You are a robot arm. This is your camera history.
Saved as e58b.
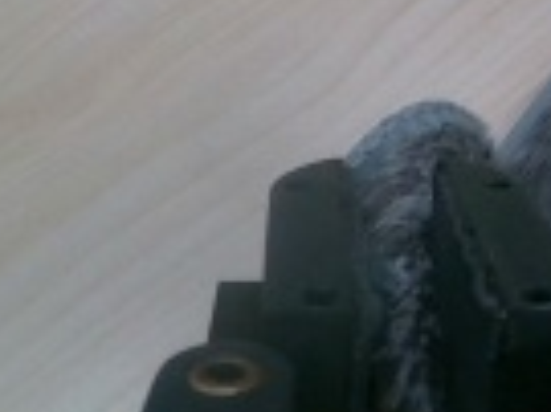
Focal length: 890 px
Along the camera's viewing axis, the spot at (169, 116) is 262 millimetres out.
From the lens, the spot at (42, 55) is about 270 millimetres away.
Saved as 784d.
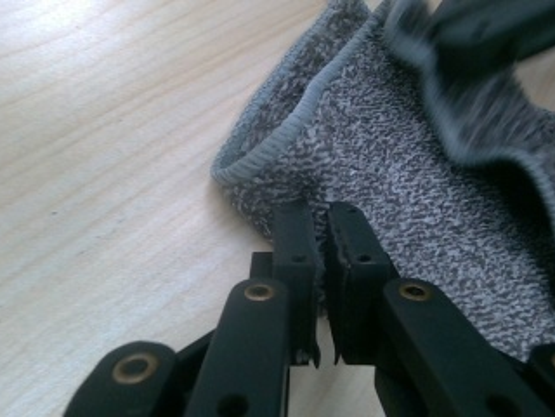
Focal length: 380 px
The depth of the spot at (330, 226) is 90 millimetres.
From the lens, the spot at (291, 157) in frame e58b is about 257 millimetres away.
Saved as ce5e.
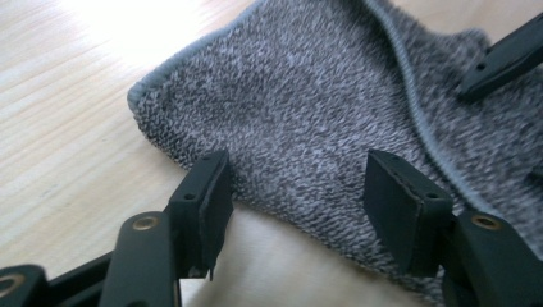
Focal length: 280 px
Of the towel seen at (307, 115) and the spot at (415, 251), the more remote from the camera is the towel seen at (307, 115).
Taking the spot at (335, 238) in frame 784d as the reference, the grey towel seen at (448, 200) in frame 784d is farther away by 38 millimetres.
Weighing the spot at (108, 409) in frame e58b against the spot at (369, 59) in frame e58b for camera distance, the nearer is the spot at (108, 409) in frame e58b.
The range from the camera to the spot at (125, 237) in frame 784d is 106 millimetres.
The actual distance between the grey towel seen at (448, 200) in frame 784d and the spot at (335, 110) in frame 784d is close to 47 millimetres.
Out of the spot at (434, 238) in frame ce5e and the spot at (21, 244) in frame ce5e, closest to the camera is the spot at (434, 238) in frame ce5e.
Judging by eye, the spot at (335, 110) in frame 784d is 123 millimetres from the camera.
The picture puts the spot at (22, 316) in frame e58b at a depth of 239 millimetres.
